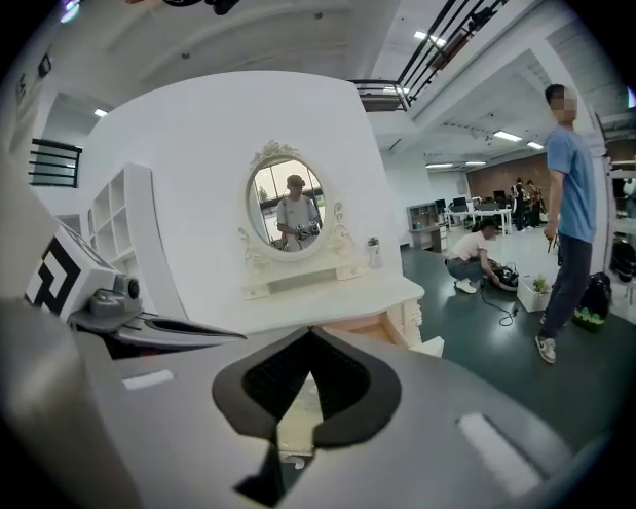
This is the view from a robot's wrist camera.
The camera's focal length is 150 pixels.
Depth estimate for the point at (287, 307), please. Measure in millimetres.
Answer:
655 mm
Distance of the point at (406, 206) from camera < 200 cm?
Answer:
no
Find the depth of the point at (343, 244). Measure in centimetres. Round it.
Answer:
88 cm
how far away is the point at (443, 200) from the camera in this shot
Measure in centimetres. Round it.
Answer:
396 cm
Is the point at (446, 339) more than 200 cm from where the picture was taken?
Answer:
no
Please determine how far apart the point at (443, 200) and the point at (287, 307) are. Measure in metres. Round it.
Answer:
5.59 m
